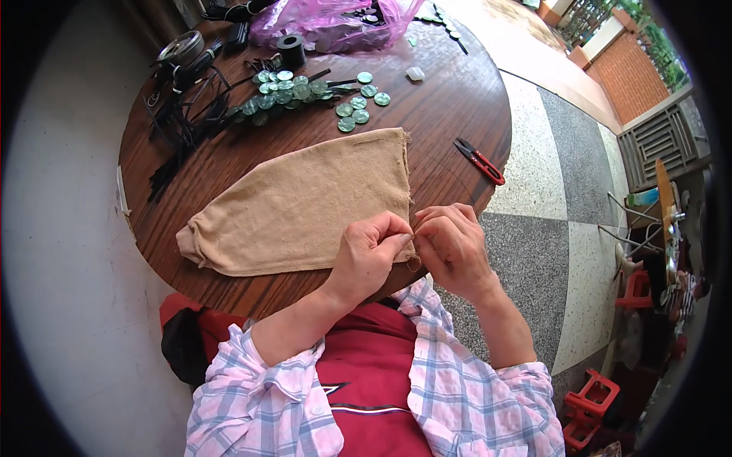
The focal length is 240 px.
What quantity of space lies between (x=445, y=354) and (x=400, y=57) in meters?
0.489

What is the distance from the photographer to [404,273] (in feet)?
0.993

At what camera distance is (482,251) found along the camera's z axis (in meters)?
0.221

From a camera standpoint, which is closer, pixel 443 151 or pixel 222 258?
pixel 222 258

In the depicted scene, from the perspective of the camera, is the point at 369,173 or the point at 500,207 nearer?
the point at 369,173

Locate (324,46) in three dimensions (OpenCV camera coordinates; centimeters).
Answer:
(-6.8, -32.7, 33.8)

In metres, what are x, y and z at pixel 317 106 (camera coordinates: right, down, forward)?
(-0.067, -0.180, 0.324)

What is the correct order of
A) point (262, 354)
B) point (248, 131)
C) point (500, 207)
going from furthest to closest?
point (500, 207) > point (248, 131) > point (262, 354)

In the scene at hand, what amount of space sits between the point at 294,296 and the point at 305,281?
2.5 cm

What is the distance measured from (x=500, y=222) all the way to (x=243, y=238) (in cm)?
116.6

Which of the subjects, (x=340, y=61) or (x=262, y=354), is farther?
(x=340, y=61)

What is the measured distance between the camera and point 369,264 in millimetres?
220

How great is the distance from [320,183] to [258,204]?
92 mm

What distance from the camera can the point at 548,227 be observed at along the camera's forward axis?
3.467 feet

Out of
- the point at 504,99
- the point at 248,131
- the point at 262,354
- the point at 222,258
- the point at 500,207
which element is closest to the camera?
the point at 262,354

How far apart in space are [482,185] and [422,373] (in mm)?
283

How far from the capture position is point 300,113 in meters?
0.322

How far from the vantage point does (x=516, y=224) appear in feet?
3.462

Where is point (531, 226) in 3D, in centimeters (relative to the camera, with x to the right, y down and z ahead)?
(95.0, 1.4, 105.4)

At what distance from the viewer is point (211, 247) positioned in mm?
279

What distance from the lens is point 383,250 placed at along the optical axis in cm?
23.1

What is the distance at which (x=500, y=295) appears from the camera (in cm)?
24.1

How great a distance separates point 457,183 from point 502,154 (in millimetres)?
118
